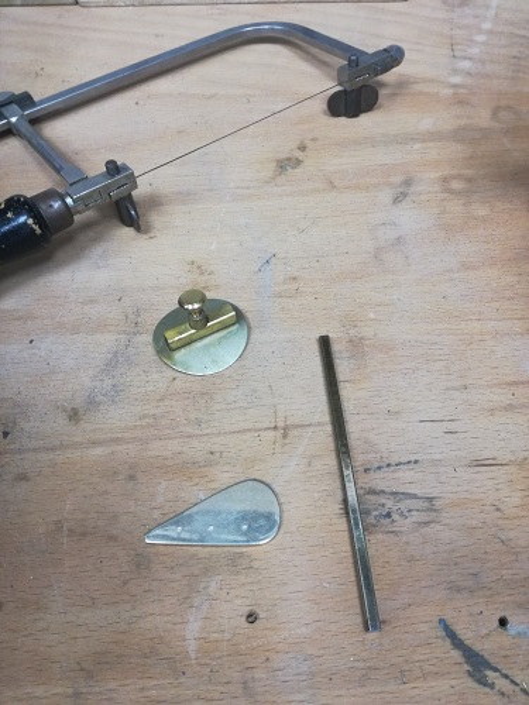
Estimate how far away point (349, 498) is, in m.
0.178
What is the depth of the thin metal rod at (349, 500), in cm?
18.0
